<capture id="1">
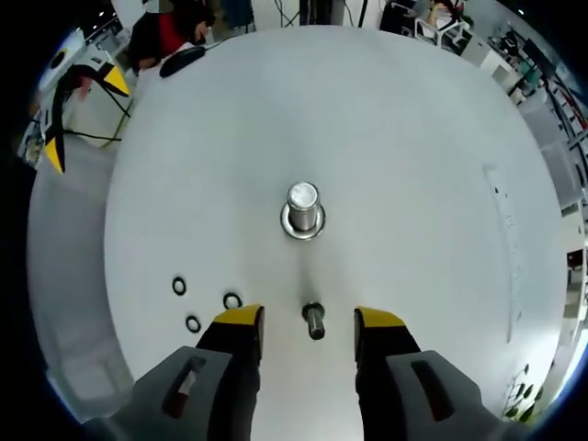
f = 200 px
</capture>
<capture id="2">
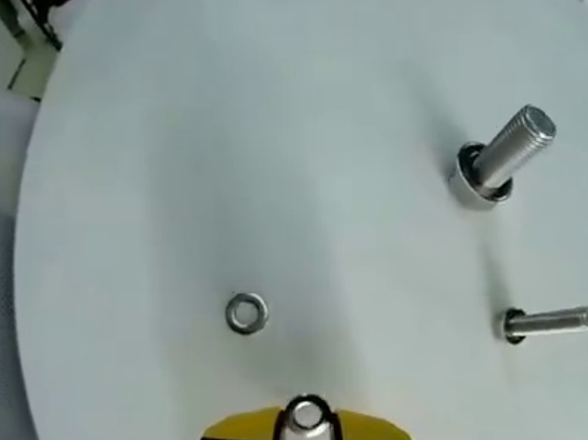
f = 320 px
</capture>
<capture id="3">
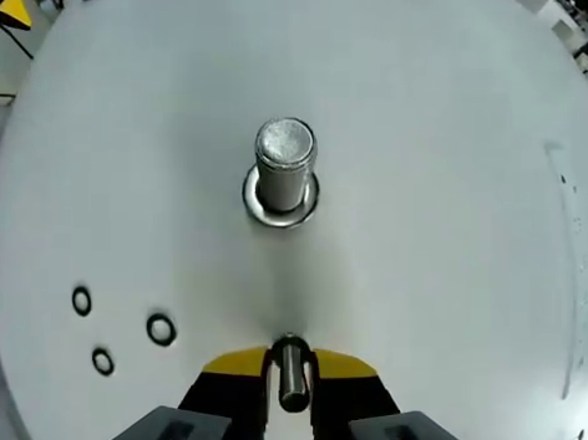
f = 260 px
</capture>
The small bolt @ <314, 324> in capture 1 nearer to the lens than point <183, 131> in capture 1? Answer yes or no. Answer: yes
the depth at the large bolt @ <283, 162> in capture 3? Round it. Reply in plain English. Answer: Roughly 0.08 metres from the viewpoint.
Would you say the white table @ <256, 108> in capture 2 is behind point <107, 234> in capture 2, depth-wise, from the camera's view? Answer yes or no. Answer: yes
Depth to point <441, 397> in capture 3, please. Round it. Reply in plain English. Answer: Around 0.12 metres.
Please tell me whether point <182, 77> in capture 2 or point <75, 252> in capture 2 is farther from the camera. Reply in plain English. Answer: That would be point <182, 77> in capture 2.
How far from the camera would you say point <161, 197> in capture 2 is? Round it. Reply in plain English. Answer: 0.15 metres or so.
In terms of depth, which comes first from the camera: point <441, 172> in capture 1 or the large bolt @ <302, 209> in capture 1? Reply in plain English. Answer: Going with the large bolt @ <302, 209> in capture 1.
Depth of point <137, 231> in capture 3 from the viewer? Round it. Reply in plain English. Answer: Close to 0.13 metres.
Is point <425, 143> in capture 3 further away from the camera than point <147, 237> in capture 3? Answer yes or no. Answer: yes
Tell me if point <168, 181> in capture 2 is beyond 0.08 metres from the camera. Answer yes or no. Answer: yes
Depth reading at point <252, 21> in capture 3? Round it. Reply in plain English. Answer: Estimated at 0.17 metres.
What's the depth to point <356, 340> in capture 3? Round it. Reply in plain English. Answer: I'd estimate 0.13 metres.
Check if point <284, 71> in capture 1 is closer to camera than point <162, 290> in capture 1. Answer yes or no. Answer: no
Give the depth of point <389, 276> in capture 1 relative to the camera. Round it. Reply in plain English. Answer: It's 0.16 metres away.
